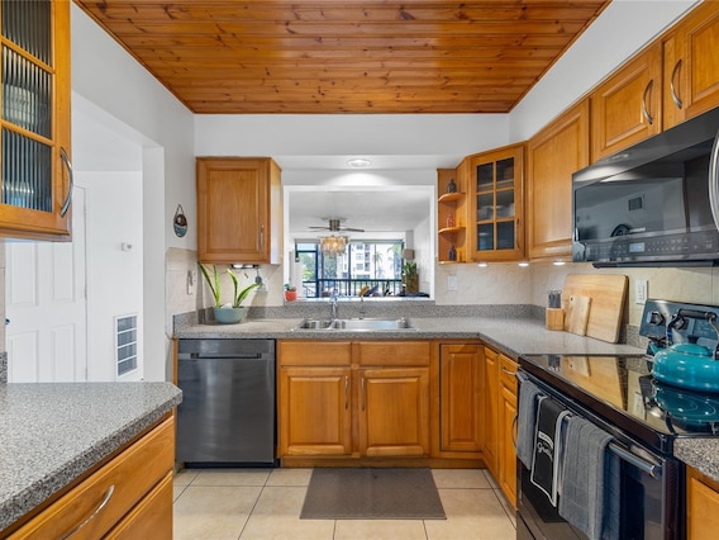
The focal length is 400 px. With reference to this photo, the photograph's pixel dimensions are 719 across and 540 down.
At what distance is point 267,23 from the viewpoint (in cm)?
184

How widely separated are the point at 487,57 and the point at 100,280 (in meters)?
3.66

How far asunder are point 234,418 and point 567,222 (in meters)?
2.22

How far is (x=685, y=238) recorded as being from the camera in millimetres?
1163

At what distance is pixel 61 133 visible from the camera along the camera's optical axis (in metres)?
1.19

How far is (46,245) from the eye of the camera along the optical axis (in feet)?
10.5

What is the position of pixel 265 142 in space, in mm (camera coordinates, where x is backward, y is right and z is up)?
(-2869, -675, 911)

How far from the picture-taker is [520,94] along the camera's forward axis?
2554mm

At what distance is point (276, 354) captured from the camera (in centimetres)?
250

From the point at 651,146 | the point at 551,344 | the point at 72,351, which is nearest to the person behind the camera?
the point at 651,146

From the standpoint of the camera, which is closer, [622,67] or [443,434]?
[622,67]

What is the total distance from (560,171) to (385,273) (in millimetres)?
9399

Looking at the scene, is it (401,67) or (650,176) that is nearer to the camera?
(650,176)

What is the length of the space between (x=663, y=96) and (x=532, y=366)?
109 cm

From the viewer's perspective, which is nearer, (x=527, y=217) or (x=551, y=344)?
(x=551, y=344)

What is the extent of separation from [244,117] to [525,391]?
2510 mm

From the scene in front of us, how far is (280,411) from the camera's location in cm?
250

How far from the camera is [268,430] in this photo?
2.49m

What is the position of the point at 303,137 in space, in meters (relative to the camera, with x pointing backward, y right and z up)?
(-2.86, -0.40, 0.94)

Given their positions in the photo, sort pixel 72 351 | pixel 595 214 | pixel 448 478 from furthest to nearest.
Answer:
pixel 72 351, pixel 448 478, pixel 595 214

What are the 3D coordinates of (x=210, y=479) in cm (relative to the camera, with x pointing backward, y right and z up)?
(-243, -90, -127)

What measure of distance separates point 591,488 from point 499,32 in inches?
75.3

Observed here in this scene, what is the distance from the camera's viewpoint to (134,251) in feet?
13.2
